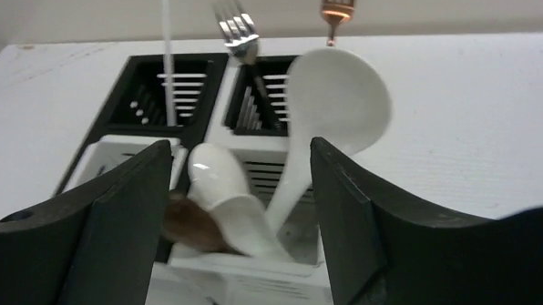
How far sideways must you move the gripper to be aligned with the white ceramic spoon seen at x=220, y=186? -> left by 1.7 cm
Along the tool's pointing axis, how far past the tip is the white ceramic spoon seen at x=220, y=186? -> 2.8 cm
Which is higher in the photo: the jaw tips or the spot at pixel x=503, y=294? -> the jaw tips
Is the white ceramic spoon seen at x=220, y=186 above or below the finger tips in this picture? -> below
